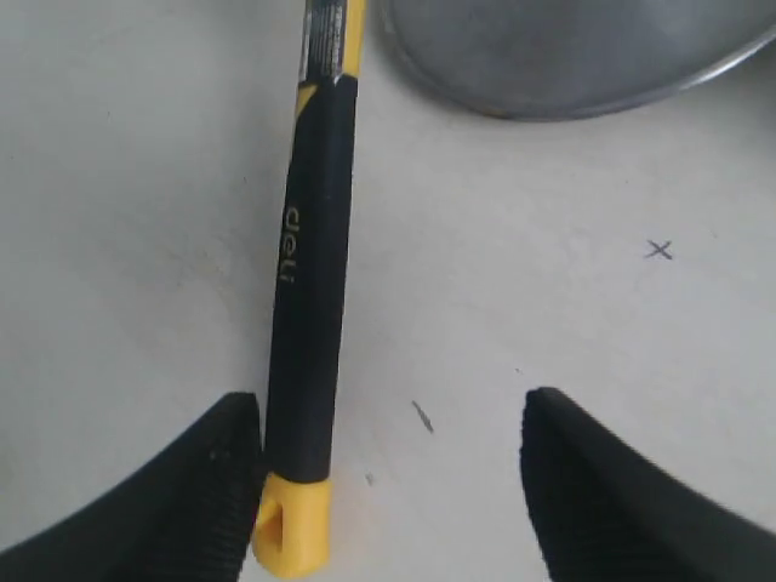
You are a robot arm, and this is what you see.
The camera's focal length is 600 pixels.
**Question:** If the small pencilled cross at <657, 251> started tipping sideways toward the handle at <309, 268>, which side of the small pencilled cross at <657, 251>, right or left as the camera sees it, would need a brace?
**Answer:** Left.

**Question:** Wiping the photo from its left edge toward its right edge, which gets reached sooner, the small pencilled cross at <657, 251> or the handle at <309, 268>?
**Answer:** The handle.

